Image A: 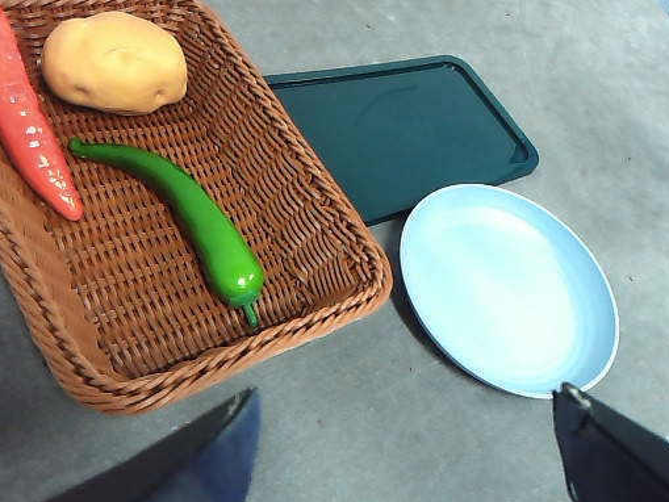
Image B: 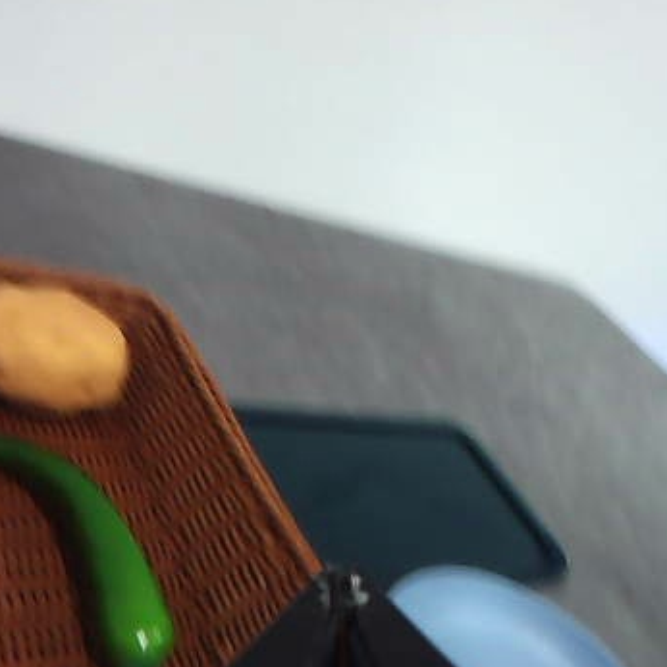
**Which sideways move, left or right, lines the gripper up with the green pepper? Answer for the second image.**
Left

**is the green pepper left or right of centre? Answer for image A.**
Left

